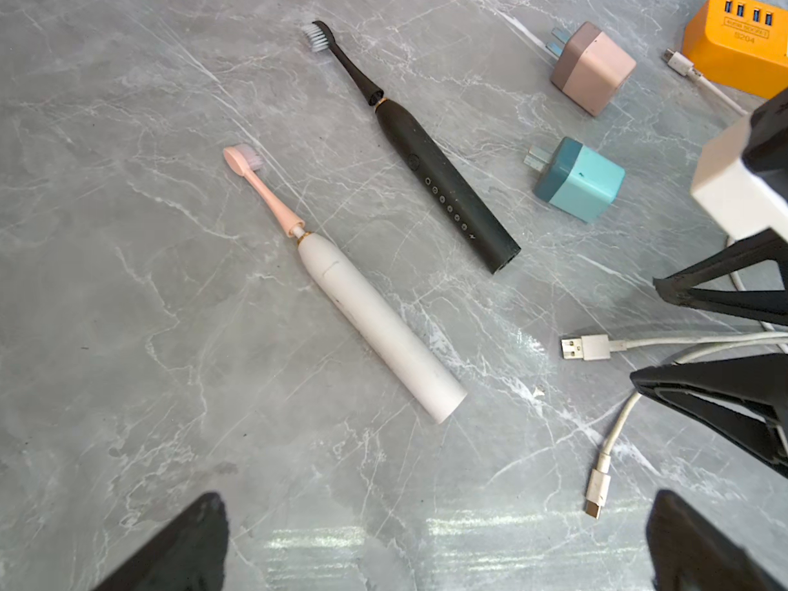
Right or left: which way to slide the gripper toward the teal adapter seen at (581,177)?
right
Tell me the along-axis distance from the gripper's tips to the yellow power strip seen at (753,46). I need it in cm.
28.9
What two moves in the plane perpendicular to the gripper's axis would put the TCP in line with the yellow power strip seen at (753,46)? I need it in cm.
right 22.8, up 8.1
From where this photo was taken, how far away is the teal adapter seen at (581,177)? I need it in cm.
26.9
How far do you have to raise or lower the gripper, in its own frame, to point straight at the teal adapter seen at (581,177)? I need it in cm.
up 1.4
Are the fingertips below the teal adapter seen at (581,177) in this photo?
yes
